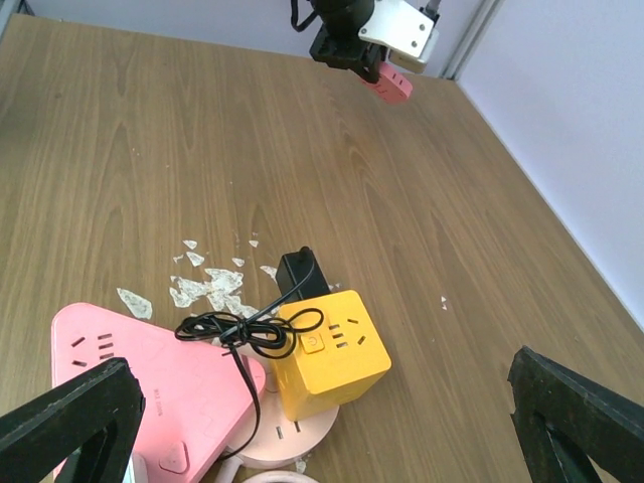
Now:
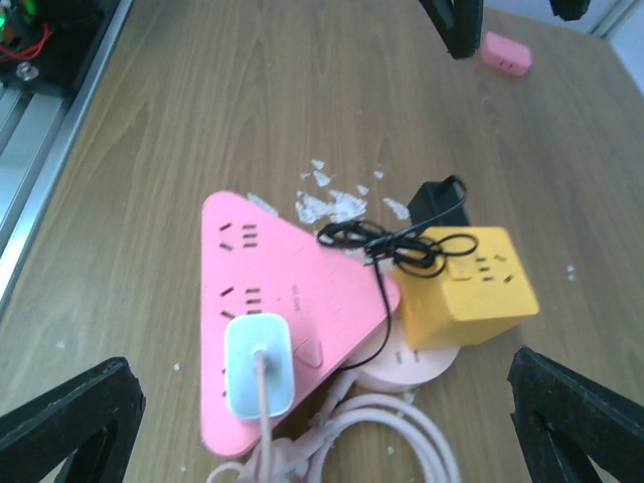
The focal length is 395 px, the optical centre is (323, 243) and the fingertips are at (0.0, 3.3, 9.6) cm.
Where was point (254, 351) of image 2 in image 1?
out of view
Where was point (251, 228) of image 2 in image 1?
[106, 338]
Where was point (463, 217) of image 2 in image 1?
[323, 281]
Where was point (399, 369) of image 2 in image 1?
[282, 443]
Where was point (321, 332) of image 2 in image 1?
[187, 433]
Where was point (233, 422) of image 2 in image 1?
out of view
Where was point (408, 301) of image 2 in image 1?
[279, 374]
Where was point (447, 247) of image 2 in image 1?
[297, 324]
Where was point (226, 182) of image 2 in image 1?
[93, 281]
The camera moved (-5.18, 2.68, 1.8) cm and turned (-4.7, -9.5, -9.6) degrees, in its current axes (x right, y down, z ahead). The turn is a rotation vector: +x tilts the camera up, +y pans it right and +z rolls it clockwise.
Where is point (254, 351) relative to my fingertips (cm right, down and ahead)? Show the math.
In image 1: out of view, so can't triangulate
Estimated depth ≈ 16.5 cm
Right of the camera = (x - centre x) × depth / focal length = (254 - 323) × 16.5 / 395 = -2.9 cm
Down from the camera = (y - centre y) × depth / focal length = (351 - 243) × 16.5 / 395 = 4.5 cm
From the fingertips = (right, down, depth) - fingertips = (-2.9, 4.5, 16.5) - (0.0, 3.3, 9.6) = (-2.9, 1.2, 6.9) cm
Would the fingertips close on that exact spot? no
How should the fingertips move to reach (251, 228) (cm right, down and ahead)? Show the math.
In image 1: (106, 338)
Lens distortion: small
Without the rotation = (106, 338) rotated by (4.7, 9.5, 9.6) degrees = (178, 270)
Disparity in x = 178 - 251 = -73 px
Pixels from centre = 178 - 323 = -145 px
Depth = (focal length × move right - pixels from centre × move ahead) / disparity = (395 × (-5.18) - (-145) × 1.8) / (-73) = (-2046.1 - (-261)) / (-73) = -1785.1 / (-73) = 24.5 cm
Right of the camera = (x - centre x) × depth / focal length = (251 - 323) × 24.5 / 395 = -4.5 cm
Down from the camera = (y - centre y) × depth / focal length = (228 - 243) × 24.5 / 395 = -0.9 cm
From the fingertips = (right, down, depth) - fingertips = (-4.5, -0.9, 24.5) - (0.0, 3.3, 9.6) = (-4.5, -4.2, 14.9) cm
Would the fingertips close on that exact spot? no
